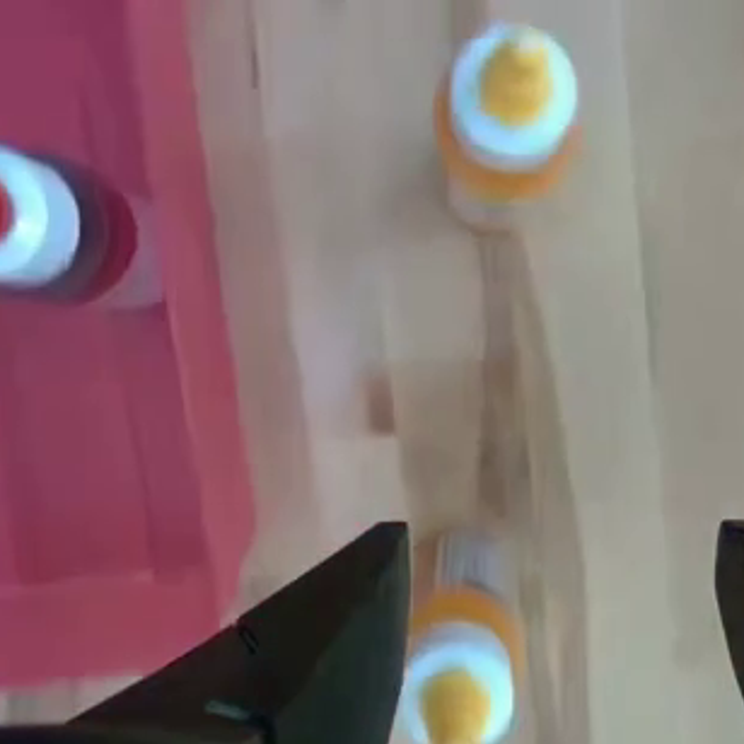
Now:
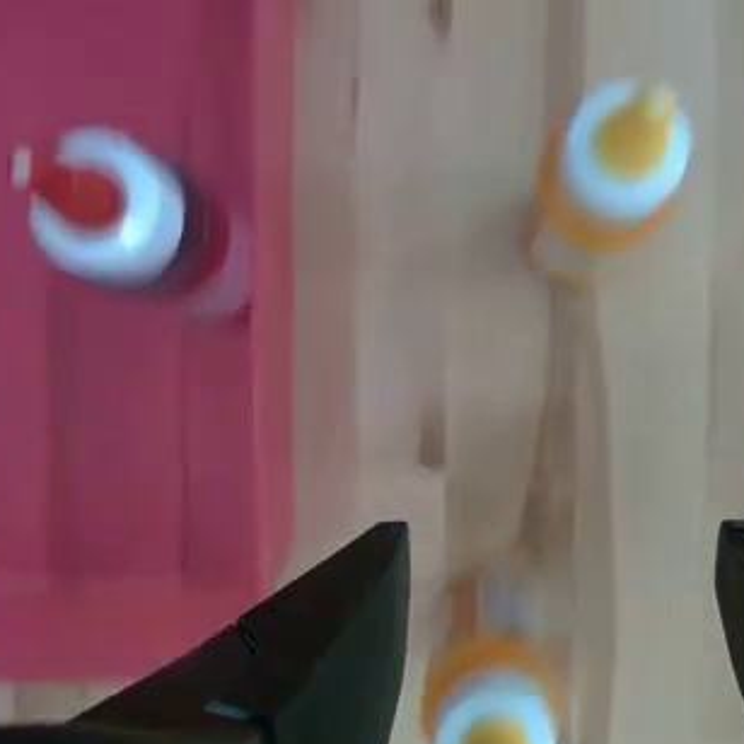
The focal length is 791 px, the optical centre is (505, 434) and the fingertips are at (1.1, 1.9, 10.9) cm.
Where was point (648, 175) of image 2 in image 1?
[538, 117]
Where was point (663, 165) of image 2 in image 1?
[551, 105]
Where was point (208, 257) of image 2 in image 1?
[115, 251]
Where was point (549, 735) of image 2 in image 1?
[509, 683]
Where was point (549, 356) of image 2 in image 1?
[484, 306]
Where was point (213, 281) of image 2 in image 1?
[130, 273]
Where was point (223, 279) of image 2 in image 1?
[139, 269]
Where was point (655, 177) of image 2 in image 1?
[546, 118]
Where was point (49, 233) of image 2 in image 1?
out of view
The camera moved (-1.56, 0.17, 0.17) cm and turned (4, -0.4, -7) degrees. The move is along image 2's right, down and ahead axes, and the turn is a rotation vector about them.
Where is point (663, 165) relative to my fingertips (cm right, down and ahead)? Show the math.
In image 1: (551, 105)
Lens distortion: small
With the camera's turn undone = (551, 105) rotated by (-4, 0.4, 7) degrees = (591, 176)
Parallax in x = 591 − 663 = -72 px
Pixels from centre = 591 − 505 = 86 px
Depth = (focal length × move right − pixels from centre × move ahead) ÷ parallax = (791 × (-1.56) − 86 × 0.17) ÷ (-72) = (-1233.96 − 14.62) ÷ (-72) = -1248.58 ÷ (-72) = 17.3 cm
Right of the camera = (x − centre x) × depth ÷ focal length = (663 − 505) × 17.3 ÷ 791 = 3.5 cm
Down from the camera = (y − centre y) × depth ÷ focal length = (165 − 434) × 17.3 ÷ 791 = -5.9 cm
From the fingertips = (right, down, depth) − fingertips = (3.5, -5.9, 17.3) − (1.1, 1.9, 10.9) = (2.4, -7.8, 6.4) cm
If I closed now, would that point be between the fingertips? no
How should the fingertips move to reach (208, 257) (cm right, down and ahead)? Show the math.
In image 1: (115, 251)
Lens distortion: small
With the camera's turn undone = (115, 251) rotated by (-4, 0.4, 7) degrees = (149, 264)
Parallax in x = 149 − 208 = -59 px
Pixels from centre = 149 − 505 = -356 px
Depth = (focal length × move right − pixels from centre × move ahead) ÷ parallax = (791 × (-1.56) − (-356) × 0.17) ÷ (-59) = (-1233.96 − (-60.52)) ÷ (-59) = -1173.44 ÷ (-59) = 19.9 cm
Right of the camera = (x − centre x) × depth ÷ focal length = (208 − 505) × 19.9 ÷ 791 = -7.5 cm
Down from the camera = (y − centre y) × depth ÷ focal length = (257 − 434) × 19.9 ÷ 791 = -4.5 cm
From the fingertips = (right, down, depth) − fingertips = (-7.5, -4.5, 19.9) − (1.1, 1.9, 10.9) = (-8.6, -6.4, 9.0) cm
If I closed now, would that point be between the fingertips? no
